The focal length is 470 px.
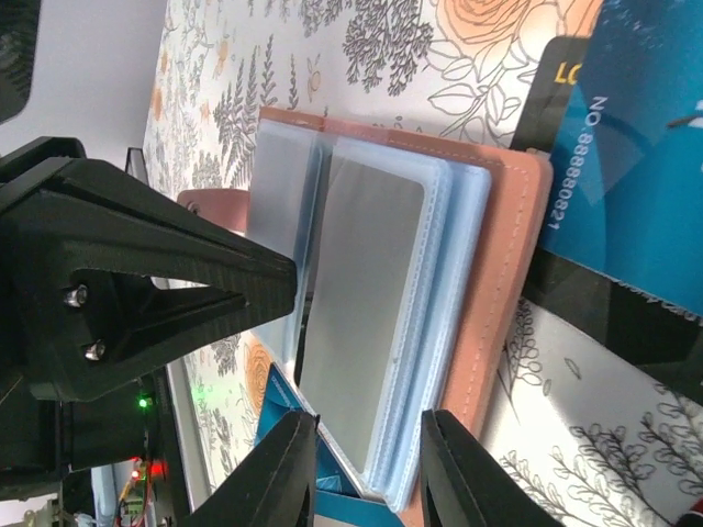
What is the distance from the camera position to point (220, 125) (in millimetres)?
286

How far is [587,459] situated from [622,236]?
0.045m

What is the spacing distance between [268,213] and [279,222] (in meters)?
0.011

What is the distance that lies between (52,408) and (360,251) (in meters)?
0.308

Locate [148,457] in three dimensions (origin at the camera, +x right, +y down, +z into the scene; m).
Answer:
(-0.160, 0.154, 0.374)

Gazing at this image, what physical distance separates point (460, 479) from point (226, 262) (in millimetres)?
100

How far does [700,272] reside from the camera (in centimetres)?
7.5

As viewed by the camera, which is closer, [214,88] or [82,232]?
[82,232]

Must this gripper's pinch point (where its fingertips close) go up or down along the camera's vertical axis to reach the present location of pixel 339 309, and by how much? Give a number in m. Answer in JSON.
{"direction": "up", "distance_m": 0.020}

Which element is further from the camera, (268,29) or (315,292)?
(268,29)

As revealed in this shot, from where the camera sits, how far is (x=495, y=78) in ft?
0.369

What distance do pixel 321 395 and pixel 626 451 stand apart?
95 millimetres

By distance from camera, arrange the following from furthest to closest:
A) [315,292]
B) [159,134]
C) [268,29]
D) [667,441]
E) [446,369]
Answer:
[159,134], [268,29], [315,292], [446,369], [667,441]

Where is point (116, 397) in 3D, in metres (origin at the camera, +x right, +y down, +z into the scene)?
(-0.181, 0.104, 0.366)

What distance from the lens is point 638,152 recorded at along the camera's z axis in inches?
3.27

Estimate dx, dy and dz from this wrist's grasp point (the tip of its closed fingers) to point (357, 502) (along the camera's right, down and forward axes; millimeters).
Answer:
(-2, 46, 63)

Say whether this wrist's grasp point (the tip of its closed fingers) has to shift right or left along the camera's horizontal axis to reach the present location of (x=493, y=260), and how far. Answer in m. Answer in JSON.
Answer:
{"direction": "right", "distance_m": 0.027}

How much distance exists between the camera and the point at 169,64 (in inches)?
15.69

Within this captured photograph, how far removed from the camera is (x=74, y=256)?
129mm

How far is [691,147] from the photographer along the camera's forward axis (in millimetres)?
76

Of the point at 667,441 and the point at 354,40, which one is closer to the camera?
the point at 667,441

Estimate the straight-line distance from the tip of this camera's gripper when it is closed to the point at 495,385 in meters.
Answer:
0.035

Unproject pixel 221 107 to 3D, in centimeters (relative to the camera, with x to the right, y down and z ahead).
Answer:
(-7.8, -9.4, 28.6)

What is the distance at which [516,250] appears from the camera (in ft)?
0.324

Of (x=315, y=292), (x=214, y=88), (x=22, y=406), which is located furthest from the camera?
(x=22, y=406)

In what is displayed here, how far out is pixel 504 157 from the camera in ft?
0.335
